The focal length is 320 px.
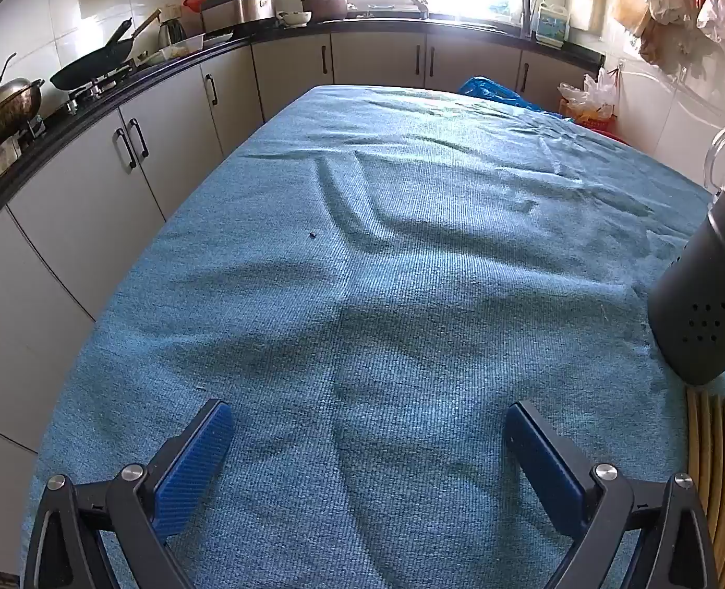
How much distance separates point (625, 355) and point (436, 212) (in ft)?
0.440

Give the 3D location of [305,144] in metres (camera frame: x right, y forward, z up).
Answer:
(-0.049, 0.248, 0.127)

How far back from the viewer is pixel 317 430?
0.106 meters

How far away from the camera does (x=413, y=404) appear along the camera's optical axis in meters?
0.112

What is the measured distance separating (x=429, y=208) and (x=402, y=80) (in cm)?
119.0

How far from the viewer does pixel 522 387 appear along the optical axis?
0.114m

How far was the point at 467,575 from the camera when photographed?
2.79 inches

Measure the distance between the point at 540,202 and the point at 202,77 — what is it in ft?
3.739

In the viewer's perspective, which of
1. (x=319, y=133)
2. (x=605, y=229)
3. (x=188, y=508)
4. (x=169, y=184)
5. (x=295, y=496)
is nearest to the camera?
(x=188, y=508)

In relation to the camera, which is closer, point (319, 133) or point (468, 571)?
point (468, 571)

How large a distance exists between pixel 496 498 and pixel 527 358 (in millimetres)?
60

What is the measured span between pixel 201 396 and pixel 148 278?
87mm

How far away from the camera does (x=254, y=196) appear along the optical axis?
7.84 inches

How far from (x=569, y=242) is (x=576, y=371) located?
3.64 inches

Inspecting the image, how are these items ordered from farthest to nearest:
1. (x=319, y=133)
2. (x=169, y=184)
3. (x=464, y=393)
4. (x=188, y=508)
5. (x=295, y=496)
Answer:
(x=169, y=184) → (x=319, y=133) → (x=464, y=393) → (x=295, y=496) → (x=188, y=508)

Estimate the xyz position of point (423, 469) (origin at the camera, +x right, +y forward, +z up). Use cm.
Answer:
(2.1, 9.6, -6.0)

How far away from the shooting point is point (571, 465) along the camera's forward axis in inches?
2.48

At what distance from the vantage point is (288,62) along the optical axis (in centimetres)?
106.2

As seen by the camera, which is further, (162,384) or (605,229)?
(605,229)

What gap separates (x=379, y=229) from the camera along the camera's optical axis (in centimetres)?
17.3

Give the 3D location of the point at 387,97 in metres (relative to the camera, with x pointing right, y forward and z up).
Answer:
(0.028, 0.330, 0.235)

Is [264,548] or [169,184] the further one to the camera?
[169,184]

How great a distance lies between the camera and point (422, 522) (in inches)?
3.33
